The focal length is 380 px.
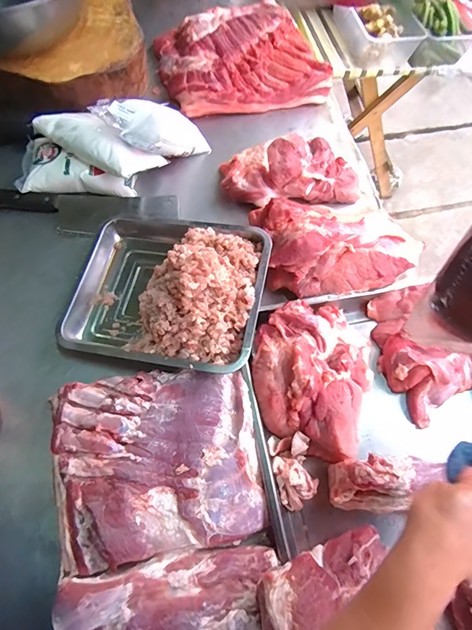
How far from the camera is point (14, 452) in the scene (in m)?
0.55

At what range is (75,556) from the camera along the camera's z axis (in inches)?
18.64

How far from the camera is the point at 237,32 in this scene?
2.883 ft

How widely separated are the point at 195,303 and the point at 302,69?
2.029 ft

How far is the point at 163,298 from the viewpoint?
549mm

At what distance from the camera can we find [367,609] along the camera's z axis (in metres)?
0.31

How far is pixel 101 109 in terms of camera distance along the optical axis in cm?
64.2

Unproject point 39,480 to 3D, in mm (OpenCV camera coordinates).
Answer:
(-274, 231, 530)

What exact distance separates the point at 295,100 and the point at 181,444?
30.07 inches

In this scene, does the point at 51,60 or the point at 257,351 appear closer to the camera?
the point at 257,351

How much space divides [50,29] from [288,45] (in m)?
0.50

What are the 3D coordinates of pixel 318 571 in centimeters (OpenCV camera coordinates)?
(9.4, 29.5, 43.8)

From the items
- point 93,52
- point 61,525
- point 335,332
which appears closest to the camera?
point 61,525

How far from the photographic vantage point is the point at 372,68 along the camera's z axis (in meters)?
0.95

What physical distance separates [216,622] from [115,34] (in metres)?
1.02

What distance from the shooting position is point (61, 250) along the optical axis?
67.4cm

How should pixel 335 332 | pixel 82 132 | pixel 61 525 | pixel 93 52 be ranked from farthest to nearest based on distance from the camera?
pixel 93 52 → pixel 82 132 → pixel 335 332 → pixel 61 525

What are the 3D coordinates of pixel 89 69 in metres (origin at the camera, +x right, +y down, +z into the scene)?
(-0.288, -0.480, 0.745)

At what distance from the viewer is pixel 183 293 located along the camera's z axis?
53.0cm

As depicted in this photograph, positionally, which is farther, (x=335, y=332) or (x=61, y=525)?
(x=335, y=332)

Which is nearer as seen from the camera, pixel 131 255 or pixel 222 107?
pixel 131 255

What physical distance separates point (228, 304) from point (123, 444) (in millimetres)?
243

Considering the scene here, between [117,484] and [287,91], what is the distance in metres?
0.83
